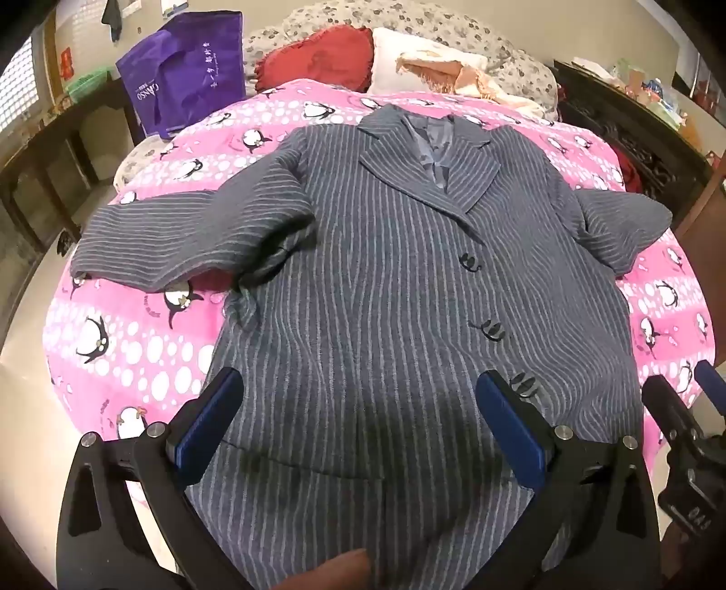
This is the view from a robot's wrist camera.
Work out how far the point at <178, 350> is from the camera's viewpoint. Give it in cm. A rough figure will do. 20 centimetres
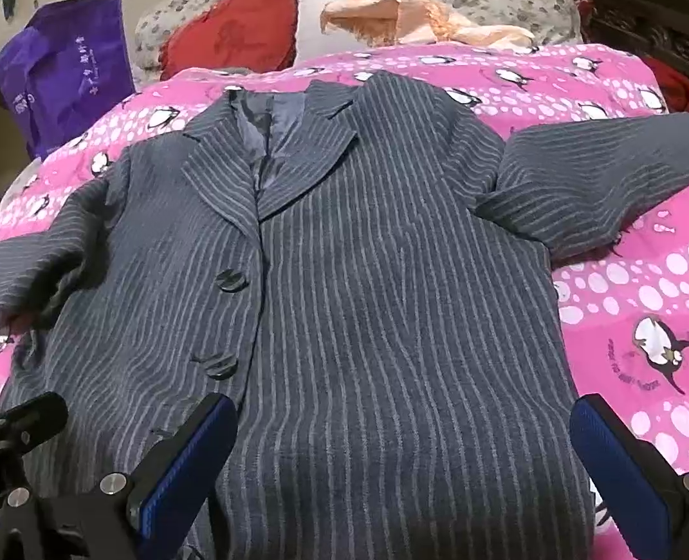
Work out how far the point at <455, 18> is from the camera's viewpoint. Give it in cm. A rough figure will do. 72 centimetres
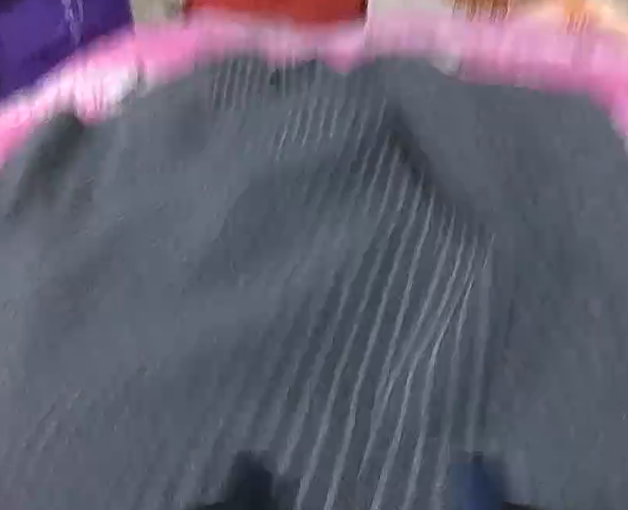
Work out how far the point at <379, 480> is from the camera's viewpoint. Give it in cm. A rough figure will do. 12 centimetres
